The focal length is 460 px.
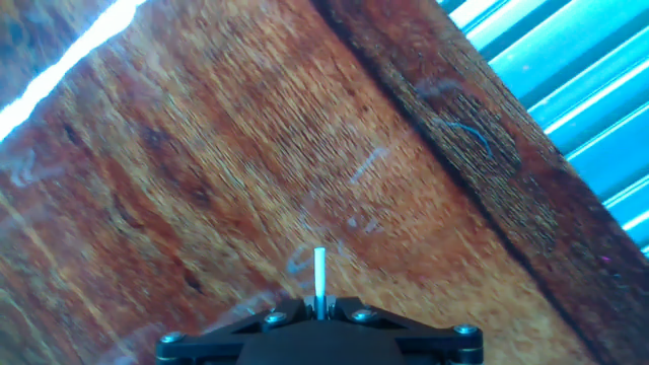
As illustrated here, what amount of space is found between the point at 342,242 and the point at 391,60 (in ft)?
0.479

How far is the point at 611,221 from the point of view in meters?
0.319

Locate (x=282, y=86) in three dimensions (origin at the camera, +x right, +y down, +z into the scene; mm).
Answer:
(-35, -71, 354)

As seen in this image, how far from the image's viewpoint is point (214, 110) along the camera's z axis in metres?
0.370

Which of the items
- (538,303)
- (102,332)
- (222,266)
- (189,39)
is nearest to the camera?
(538,303)

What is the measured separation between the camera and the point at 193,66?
36.7cm

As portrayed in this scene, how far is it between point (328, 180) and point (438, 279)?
0.376 feet

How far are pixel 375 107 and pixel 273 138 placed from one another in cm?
8.5

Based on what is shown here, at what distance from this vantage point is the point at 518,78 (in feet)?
1.035

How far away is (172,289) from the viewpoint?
41.2 cm

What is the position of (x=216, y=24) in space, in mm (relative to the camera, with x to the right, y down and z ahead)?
(-86, -119, 357)

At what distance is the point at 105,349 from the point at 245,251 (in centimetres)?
18.5

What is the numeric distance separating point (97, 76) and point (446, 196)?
30.3 centimetres

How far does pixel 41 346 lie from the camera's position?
1.514ft

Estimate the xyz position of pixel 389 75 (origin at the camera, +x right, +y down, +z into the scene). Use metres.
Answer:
(0.045, -0.075, 0.334)

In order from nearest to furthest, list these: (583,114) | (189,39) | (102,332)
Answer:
(583,114), (189,39), (102,332)

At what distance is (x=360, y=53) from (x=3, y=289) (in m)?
0.420

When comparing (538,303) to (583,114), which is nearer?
(583,114)

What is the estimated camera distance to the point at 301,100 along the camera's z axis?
0.353 meters

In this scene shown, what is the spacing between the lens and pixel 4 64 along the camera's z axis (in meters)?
0.406

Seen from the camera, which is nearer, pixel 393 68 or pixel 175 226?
pixel 393 68

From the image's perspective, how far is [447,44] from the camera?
12.67 inches
